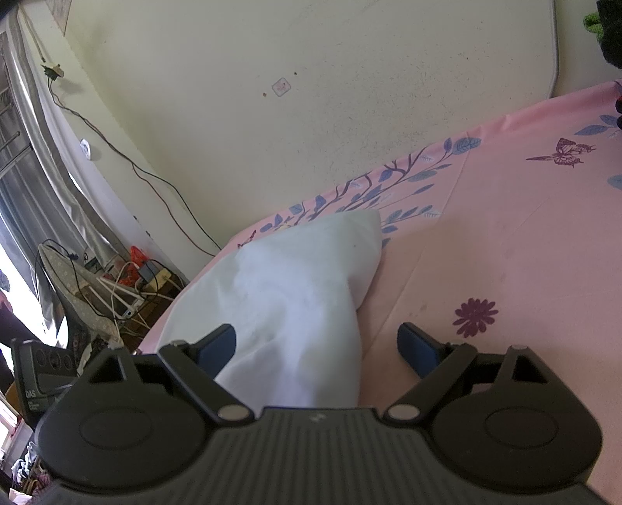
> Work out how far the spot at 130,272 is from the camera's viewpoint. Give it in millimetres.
It's 824 millimetres away.
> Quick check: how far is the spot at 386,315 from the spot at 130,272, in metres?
It comes to 0.928 metres.
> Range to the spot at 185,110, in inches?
Approximately 21.5 inches.
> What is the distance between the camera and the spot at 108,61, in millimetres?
About 508 millimetres from the camera.
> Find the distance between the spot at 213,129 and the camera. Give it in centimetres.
I'd estimate 55.2 centimetres.
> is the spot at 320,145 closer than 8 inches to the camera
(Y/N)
N
